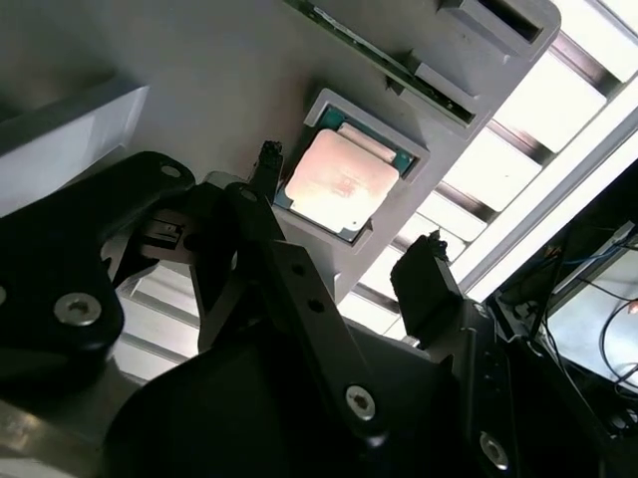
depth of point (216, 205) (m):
0.109
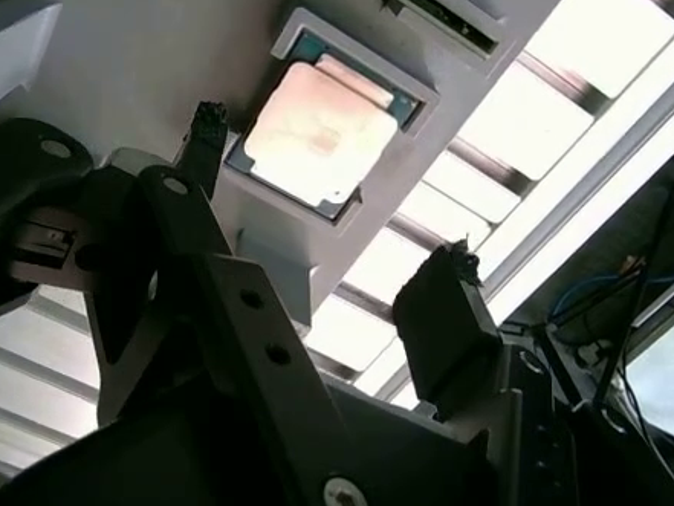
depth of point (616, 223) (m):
1.271
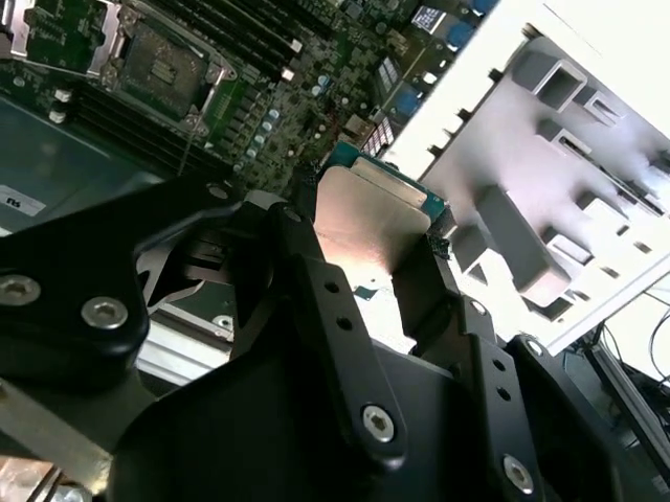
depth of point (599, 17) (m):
0.321
